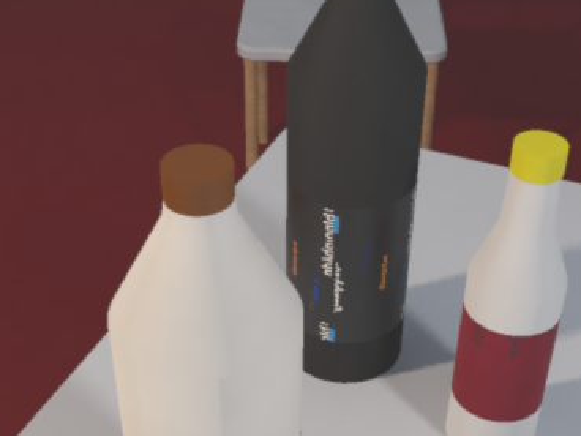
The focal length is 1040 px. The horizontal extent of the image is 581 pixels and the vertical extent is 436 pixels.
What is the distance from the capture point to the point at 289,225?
28.09 inches

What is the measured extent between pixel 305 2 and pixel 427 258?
158.5 centimetres

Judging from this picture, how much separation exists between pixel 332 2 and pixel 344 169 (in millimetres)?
101

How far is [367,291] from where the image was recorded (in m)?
0.711

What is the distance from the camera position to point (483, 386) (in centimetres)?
66.1

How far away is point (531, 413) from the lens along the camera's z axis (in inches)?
26.68

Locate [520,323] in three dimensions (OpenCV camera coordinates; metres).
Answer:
(0.137, 0.063, 0.625)

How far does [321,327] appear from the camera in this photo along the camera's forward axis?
734 millimetres

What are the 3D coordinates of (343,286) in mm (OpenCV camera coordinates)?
(36, 47, 707)

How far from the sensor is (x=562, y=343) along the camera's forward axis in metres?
0.797

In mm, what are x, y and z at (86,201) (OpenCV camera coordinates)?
(-501, -41, 2545)

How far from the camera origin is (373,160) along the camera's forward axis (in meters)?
0.650

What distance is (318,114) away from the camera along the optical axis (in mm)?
639

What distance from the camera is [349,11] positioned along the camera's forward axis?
2.034ft
